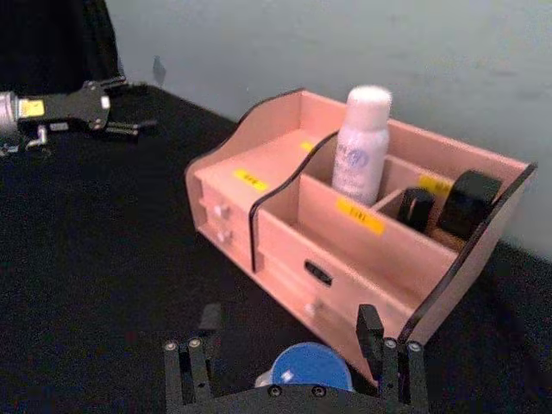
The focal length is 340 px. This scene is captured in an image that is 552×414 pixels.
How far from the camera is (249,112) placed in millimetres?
404

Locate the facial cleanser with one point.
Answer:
[362, 142]

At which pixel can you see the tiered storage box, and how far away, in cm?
(284,232), 29.9 cm

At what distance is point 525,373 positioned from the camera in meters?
0.281

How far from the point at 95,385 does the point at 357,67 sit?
1.536 ft

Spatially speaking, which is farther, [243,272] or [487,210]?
[243,272]

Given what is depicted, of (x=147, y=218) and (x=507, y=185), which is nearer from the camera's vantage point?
(x=507, y=185)

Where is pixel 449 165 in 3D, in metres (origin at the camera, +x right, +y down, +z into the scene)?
(0.175, -0.042, 0.337)

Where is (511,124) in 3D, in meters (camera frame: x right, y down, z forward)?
(0.260, -0.090, 0.367)

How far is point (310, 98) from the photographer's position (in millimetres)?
437

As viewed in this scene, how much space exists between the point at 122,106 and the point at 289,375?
74.7 centimetres

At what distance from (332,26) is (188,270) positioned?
37.4 cm

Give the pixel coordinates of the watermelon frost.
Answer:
(305, 367)

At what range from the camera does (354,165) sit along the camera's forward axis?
29.4cm

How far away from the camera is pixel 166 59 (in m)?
0.802

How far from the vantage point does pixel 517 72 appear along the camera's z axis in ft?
1.125

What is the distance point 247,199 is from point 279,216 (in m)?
0.036

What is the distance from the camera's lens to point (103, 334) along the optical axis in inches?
12.43

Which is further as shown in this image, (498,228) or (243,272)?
(243,272)

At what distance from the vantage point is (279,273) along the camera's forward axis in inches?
13.65
